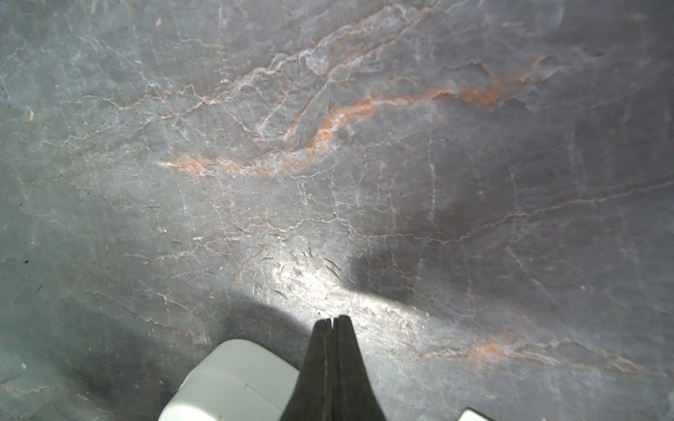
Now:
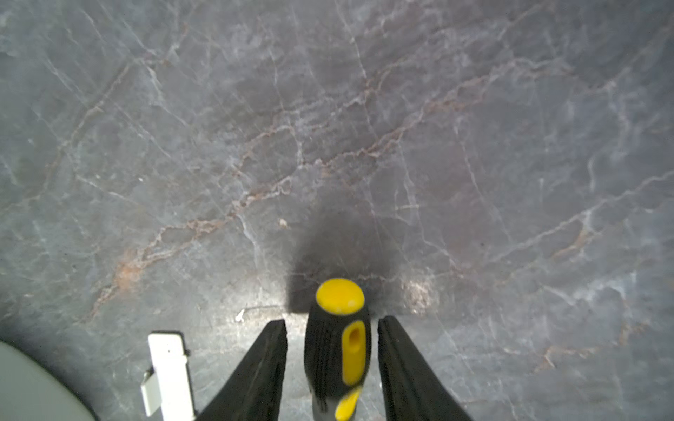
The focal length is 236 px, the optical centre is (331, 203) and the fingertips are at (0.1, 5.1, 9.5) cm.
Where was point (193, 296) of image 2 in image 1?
[545, 409]
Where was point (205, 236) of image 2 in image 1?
[614, 372]
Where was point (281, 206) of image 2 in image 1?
out of view
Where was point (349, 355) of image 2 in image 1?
out of view
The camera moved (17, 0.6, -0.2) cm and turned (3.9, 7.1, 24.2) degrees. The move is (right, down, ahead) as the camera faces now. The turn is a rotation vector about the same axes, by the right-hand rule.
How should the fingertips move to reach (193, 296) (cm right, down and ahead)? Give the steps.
Same point in image 1: (545, 409)
Lens distortion: small
Without the rotation = (545, 409) rotated by (-3.9, -7.1, -24.2) degrees = (567, 317)
Shift in x = 567 - 193 = 374 px
Pixels from centre = 567 - 331 = 236 px
Depth = (focal length * move right - pixels from centre * move ahead) / shift = (236 * 17 - 236 * (-0.2)) / 374 = (4012 - (-47.2)) / 374 = 4059.2 / 374 = 10.9 cm
Right of the camera ~ -6.4 cm
Down from the camera ~ 4.0 cm
Offset = (right, down, depth) - fingertips = (-6.4, 4.0, 10.9) - (0.1, 5.1, 9.5) = (-6.5, -1.1, 1.4) cm
Would the fingertips close on that exact spot? no
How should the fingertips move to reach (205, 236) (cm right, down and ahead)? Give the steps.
Same point in image 1: (614, 372)
Lens distortion: small
Without the rotation = (614, 372) rotated by (-3.9, -7.1, -24.2) degrees = (599, 257)
Shift in x = 599 - 205 = 394 px
Pixels from centre = 599 - 331 = 268 px
Depth = (focal length * move right - pixels from centre * move ahead) / shift = (236 * 17 - 268 * (-0.2)) / 394 = (4012 - (-53.6)) / 394 = 4065.6 / 394 = 10.3 cm
Right of the camera = (x - centre x) * depth / focal length = (205 - 331) * 10.3 / 236 = -5.5 cm
Down from the camera = (y - centre y) * depth / focal length = (236 - 203) * 10.3 / 236 = 1.4 cm
Offset = (right, down, depth) - fingertips = (-5.5, 1.4, 10.3) - (0.1, 5.1, 9.5) = (-5.6, -3.7, 0.8) cm
Would the fingertips close on that exact spot? no
